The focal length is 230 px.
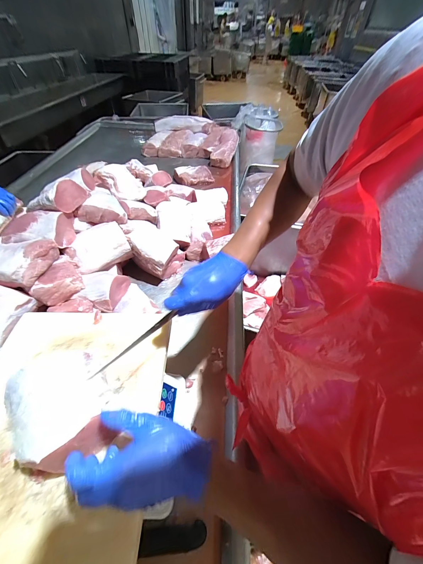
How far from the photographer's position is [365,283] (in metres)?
0.17

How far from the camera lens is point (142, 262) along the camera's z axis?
74.7 centimetres

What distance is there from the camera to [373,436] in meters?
0.14

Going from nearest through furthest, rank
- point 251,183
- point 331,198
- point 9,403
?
point 331,198, point 9,403, point 251,183

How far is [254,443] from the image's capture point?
35.3 cm

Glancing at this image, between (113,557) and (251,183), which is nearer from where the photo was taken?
(113,557)

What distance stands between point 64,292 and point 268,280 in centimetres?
111.9

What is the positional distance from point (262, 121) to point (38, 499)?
279.8cm

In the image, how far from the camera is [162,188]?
1025 mm

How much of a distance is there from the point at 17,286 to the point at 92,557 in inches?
20.99

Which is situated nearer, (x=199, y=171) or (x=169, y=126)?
(x=199, y=171)

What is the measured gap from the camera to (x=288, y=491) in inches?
10.15

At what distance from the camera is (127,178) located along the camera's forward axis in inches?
34.46

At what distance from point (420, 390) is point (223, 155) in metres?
1.49

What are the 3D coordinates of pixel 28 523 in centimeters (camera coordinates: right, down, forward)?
(-22.2, 29.4, 28.4)

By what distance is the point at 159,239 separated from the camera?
76.5 cm

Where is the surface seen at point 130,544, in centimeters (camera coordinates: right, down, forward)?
(-9.6, 31.4, 28.0)

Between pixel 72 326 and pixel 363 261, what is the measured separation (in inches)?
19.39

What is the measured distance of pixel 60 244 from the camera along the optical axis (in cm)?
63.1

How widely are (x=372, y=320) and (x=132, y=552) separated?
0.37m

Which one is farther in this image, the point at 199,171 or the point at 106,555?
the point at 199,171

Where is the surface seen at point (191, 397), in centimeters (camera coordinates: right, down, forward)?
(-4.6, 27.0, 54.7)

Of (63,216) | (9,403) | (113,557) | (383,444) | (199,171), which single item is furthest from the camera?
(199,171)
